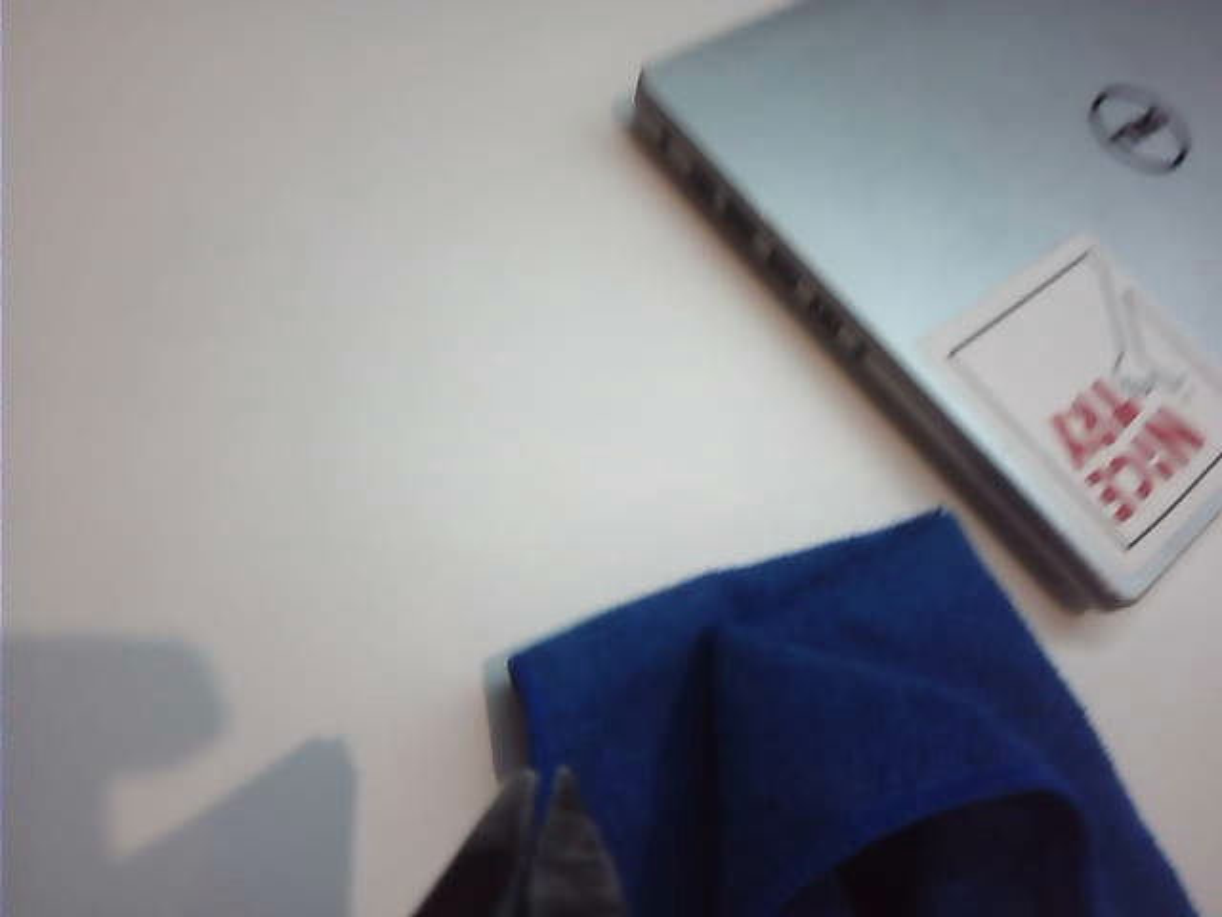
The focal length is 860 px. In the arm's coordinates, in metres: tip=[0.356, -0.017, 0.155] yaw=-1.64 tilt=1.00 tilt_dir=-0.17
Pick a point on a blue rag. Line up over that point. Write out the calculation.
Blue rag: pixel (833, 730)
Where the gripper would land: (492, 866)
Offset right in the image ≈ 0.065 m
Offset up in the image ≈ 0.025 m
Image right, in the arm's axes = (cos(yaw), sin(yaw)) = (cos(-1.64), sin(-1.64)) = (-0.069, -0.998)
Image up, in the arm's axes = (-sin(yaw), cos(yaw)) = (0.998, -0.069)
Move = offset right * image right + offset up * image up = 0.065 * (-0.069, -0.998) + 0.025 * (0.998, -0.069) = (0.020, -0.067) m
Goal = tip + move = (0.356, -0.017) + (0.020, -0.067) = (0.376, -0.084) m
Length of the move = sqrt(0.020^2 + (-0.067)^2) = 0.070 m
Lined up before the move (within 0.02 m)? 0.070 >= 0.02, so no
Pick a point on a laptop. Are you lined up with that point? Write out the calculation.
Laptop: pixel (974, 186)
Where the gripper would land: (492, 866)
Offset right in the image ≈ 0.143 m
Offset up in the image ≈ 0.214 m
Image right, in the arm's axes = (cos(yaw), sin(yaw)) = (cos(-1.64), sin(-1.64)) = (-0.069, -0.998)
Image up, in the arm's axes = (-sin(yaw), cos(yaw)) = (0.998, -0.069)
Move = offset right * image right + offset up * image up = 0.143 * (-0.069, -0.998) + 0.214 * (0.998, -0.069) = (0.204, -0.157) m
Goal = tip + move = (0.356, -0.017) + (0.204, -0.157) = (0.560, -0.174) m
Length of the move = sqrt(0.204^2 + (-0.157)^2) = 0.257 m
Lined up (within 0.02 m)? 0.257 >= 0.02, so no
